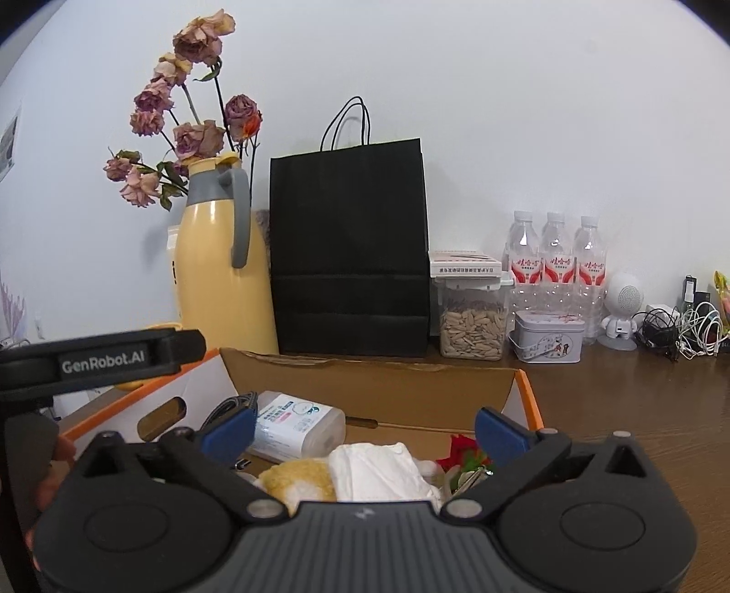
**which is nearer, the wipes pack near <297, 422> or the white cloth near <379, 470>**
the white cloth

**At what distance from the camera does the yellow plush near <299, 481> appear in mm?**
176 mm

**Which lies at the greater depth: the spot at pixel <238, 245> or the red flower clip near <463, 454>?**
the spot at pixel <238, 245>

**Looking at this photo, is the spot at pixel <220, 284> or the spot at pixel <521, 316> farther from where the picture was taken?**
the spot at pixel <521, 316>

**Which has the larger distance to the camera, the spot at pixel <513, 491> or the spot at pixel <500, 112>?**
the spot at pixel <500, 112>

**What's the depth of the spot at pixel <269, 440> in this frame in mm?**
256 mm

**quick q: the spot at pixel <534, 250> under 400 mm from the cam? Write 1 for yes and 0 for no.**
0

